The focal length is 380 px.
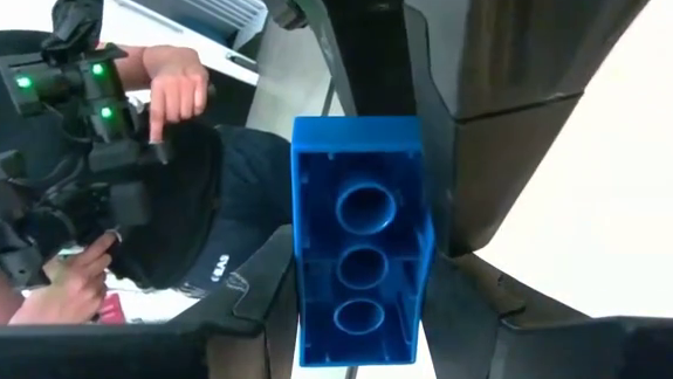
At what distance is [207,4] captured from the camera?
4.17 meters

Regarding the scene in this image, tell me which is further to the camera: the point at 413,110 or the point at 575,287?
the point at 575,287

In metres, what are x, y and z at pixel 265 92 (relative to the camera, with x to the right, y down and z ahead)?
(-0.733, -0.992, 3.864)

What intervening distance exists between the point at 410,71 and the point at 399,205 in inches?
1.48

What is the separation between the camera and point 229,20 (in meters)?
4.29

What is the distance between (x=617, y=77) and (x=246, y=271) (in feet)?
1.38

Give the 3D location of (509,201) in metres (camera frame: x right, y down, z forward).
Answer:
(0.035, 0.002, 0.077)

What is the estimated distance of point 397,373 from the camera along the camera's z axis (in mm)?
466

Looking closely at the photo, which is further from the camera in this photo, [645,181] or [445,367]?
[645,181]

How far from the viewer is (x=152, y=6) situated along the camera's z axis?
4.02m

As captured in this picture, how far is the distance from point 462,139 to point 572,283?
1.160ft

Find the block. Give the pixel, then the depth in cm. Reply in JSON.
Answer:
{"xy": [358, 242], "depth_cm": 8.3}

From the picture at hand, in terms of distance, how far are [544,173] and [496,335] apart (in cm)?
37.9

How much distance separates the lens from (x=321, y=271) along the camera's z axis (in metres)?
0.09

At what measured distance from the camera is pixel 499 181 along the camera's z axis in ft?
0.23

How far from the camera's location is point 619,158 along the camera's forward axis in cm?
34.1

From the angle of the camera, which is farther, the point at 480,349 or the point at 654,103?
the point at 654,103

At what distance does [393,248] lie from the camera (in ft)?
0.28
